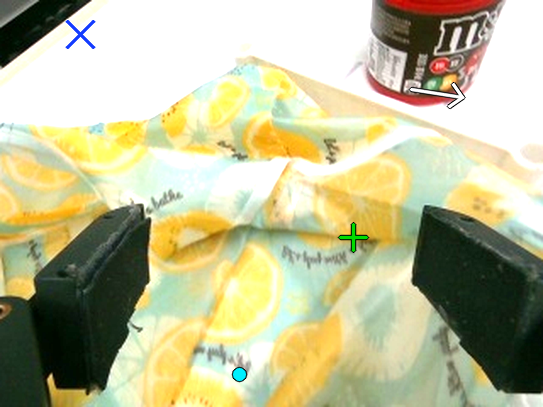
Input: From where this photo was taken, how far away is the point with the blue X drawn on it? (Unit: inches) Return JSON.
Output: {"result_in": 13.4}
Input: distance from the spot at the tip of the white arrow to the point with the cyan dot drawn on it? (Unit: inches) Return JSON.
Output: {"result_in": 7.9}
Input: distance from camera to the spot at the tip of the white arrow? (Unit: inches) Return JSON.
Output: {"result_in": 8.9}
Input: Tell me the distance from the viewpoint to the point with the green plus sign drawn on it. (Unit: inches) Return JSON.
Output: {"result_in": 6.8}
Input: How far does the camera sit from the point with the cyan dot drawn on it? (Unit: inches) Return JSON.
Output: {"result_in": 6.4}
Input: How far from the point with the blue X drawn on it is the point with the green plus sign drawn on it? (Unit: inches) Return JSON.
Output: {"result_in": 13.0}
